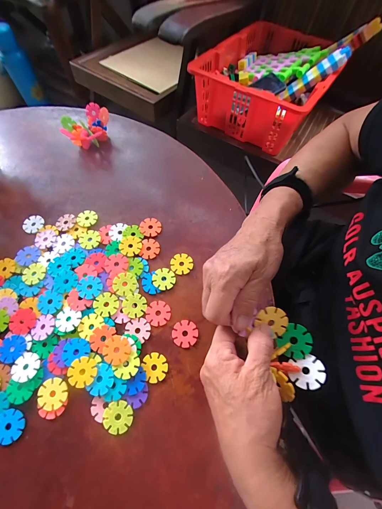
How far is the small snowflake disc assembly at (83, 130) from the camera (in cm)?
45.5
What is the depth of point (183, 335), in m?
0.307
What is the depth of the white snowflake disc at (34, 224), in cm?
38.9
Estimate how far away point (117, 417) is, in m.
0.269
